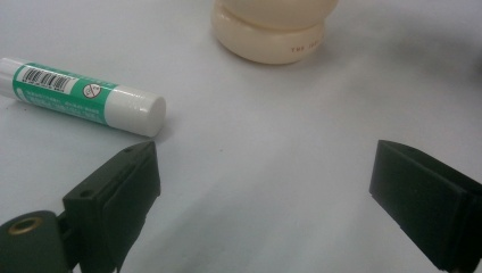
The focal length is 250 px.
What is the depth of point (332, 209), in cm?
13.8
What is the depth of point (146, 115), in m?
0.136
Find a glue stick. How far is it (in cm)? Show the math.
Pixel: (80, 96)
Opposite edges: (75, 115), (86, 77)
Size in the image = sqrt((86 - 75)^2 + (115 - 77)^2) = 40 px
Physical size ≈ 2.3 cm
Distance = focal length * physical size / size in the image = 250 * 2.3 / 40 = 14.4 cm
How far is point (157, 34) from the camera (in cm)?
21.8
